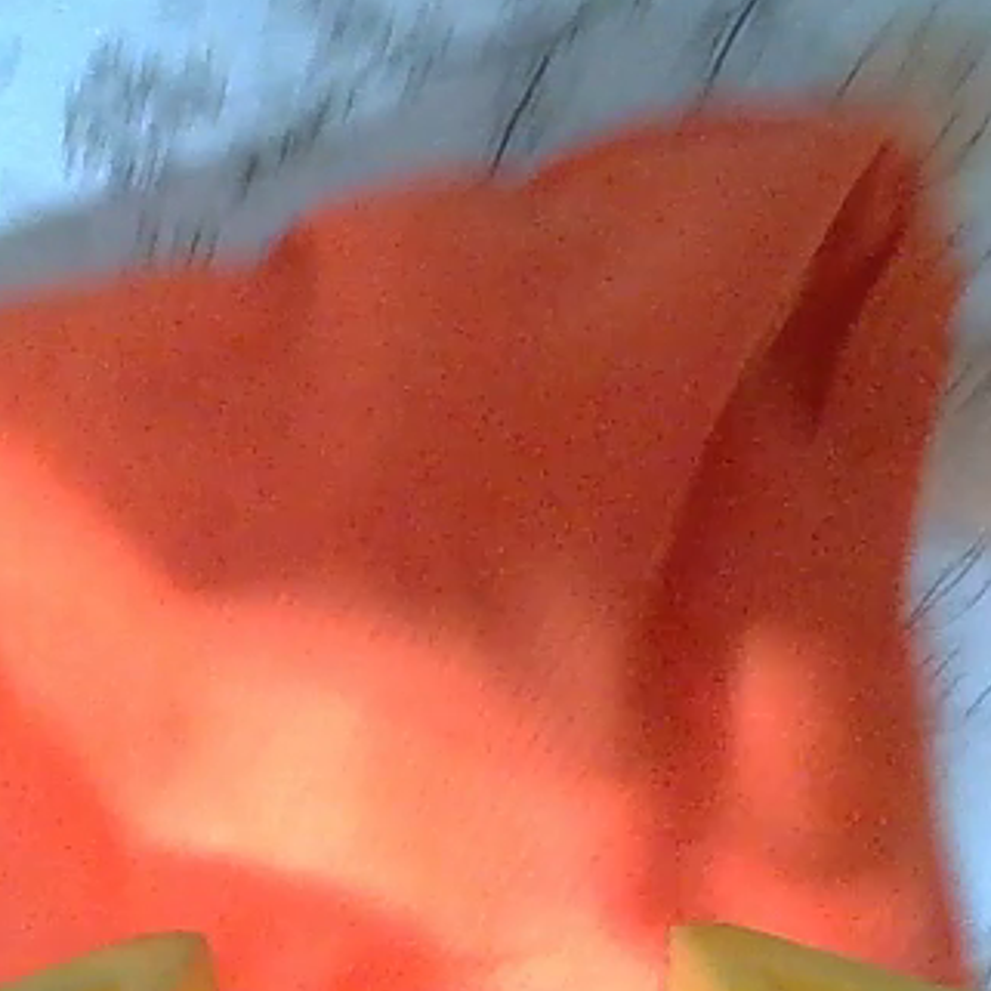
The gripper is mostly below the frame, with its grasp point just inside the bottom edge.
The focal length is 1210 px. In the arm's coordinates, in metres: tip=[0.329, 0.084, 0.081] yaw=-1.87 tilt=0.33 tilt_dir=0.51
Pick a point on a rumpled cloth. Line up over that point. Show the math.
Rumpled cloth: at (359, 594)
Where the gripper would land: (516, 802)
Error right in the image ≈ -0.017 m
Error up in the image ≈ 0.022 m
Image right, in the arm's axes = (cos(yaw), sin(yaw)) = (cos(-1.87), sin(-1.87)) = (-0.295, -0.956)
Image up, in the arm's axes = (-sin(yaw), cos(yaw)) = (0.956, -0.295)
Move = error right * image right + error up * image up = -0.017 * (-0.295, -0.956) + 0.022 * (0.956, -0.295) = (0.026, 0.010) m
Goal = tip + move = (0.329, 0.084) + (0.026, 0.010) = (0.355, 0.094) m
Length of the move = sqrt(0.026^2 + 0.010^2) = 0.028 m
Lined up before moving (within 0.02 m)? 0.028 >= 0.02, so no
